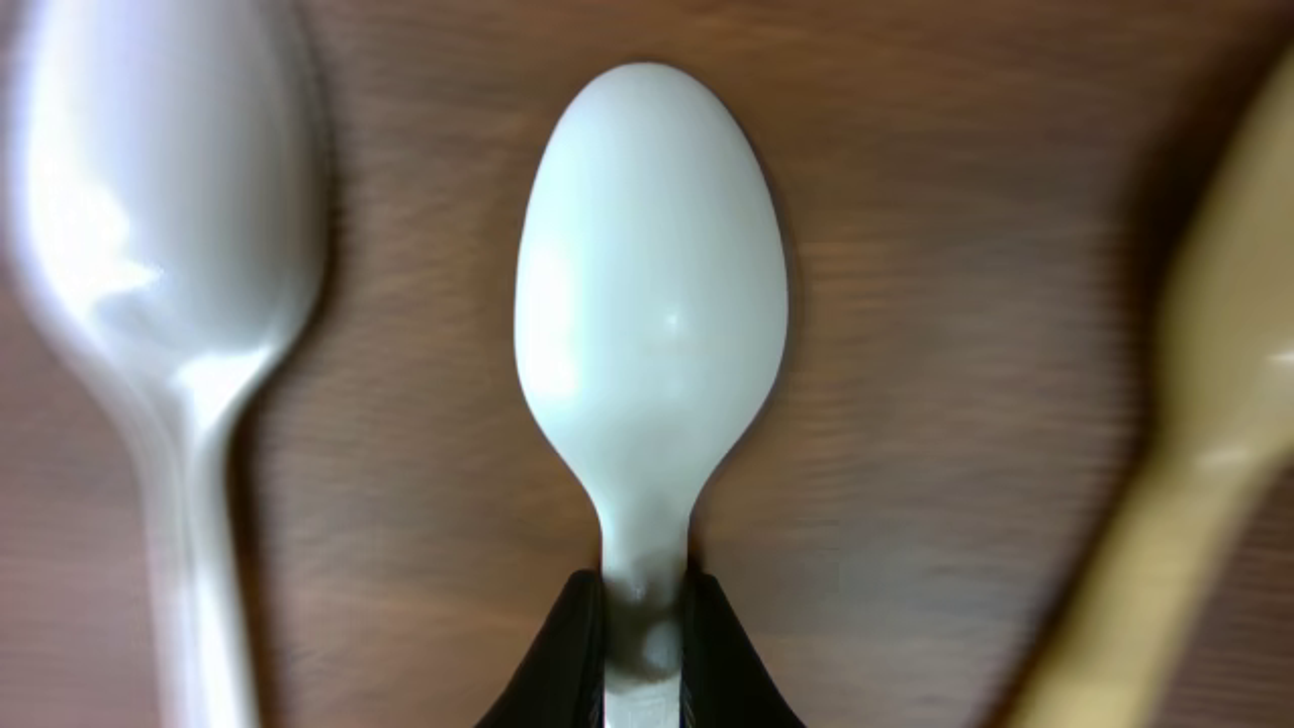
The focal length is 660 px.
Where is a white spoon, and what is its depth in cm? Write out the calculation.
Pixel: (648, 304)
Endpoints: (524, 395), (767, 395)
Apparent size = 767 − 524 = 243 px
Actual size ≈ 3.1 cm
Depth = focal length × actual size ÷ apparent size = 660 × 3.1 ÷ 243 = 8.4 cm
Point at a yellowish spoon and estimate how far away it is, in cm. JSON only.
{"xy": [1195, 405], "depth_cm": 8.5}
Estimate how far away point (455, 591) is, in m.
0.10
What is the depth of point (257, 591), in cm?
9.8
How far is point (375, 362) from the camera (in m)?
0.09
